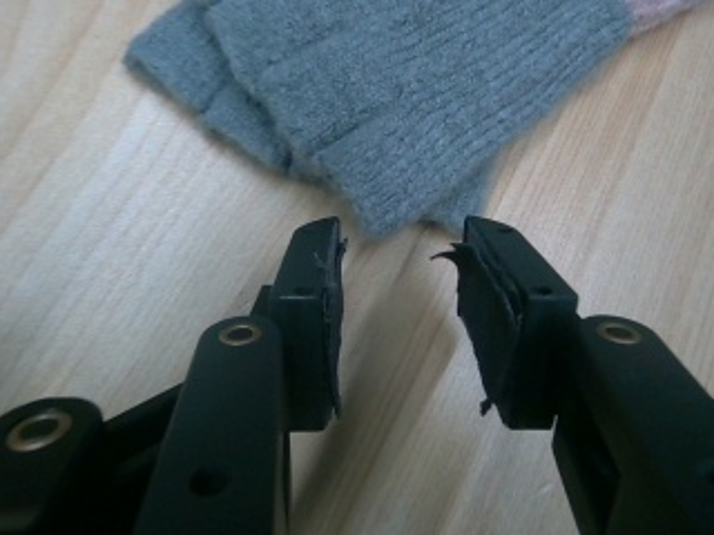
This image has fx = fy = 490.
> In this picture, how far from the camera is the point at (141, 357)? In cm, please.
Approximately 10.6 cm.
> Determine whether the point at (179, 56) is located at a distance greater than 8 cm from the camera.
Yes.
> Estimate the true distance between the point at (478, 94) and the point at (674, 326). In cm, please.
Approximately 7.8 cm.
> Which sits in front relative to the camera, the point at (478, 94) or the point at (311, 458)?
The point at (311, 458).
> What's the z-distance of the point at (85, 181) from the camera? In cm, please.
Approximately 11.5 cm.
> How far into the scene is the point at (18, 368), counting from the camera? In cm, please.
Approximately 10.3 cm.
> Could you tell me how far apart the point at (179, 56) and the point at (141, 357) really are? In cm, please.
Approximately 7.4 cm.
